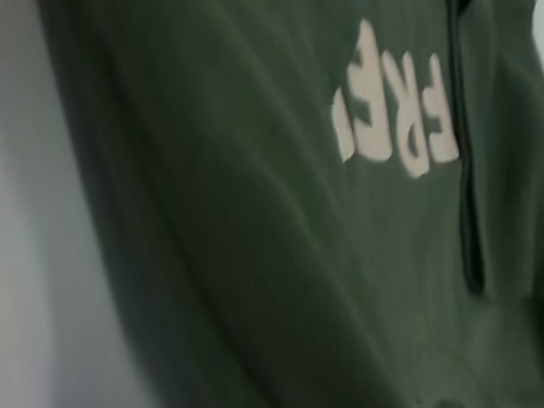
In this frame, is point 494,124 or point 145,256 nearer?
point 145,256

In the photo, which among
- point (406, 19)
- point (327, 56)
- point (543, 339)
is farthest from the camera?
point (543, 339)

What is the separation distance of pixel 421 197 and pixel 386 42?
0.06 meters

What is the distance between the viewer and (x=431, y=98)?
0.37 meters

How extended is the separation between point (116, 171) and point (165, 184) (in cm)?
1.1

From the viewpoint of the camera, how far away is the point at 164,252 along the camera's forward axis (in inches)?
7.23

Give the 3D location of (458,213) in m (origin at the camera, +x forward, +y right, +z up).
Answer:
(0.372, 0.079, -0.004)

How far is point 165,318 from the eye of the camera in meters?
0.19

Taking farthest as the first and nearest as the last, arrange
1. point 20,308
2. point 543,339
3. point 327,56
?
point 543,339 > point 327,56 > point 20,308

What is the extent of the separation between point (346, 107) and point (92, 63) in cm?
13.0

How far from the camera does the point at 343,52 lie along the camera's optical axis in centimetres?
29.6

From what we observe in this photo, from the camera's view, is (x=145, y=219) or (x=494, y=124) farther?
(x=494, y=124)

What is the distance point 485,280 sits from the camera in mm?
375

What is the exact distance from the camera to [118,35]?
0.559 ft

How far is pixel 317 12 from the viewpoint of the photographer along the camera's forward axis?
0.28 metres

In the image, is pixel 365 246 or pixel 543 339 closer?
pixel 365 246

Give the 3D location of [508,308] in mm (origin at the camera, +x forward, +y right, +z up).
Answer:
(403, 109, -48)

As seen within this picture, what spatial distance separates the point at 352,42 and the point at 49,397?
18.2 cm

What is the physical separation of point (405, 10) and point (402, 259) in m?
0.11

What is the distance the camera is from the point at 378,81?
32.0 cm

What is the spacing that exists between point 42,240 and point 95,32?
0.04m

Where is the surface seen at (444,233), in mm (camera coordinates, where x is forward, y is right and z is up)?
(353, 70, -12)

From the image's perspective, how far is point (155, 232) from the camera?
7.19 inches
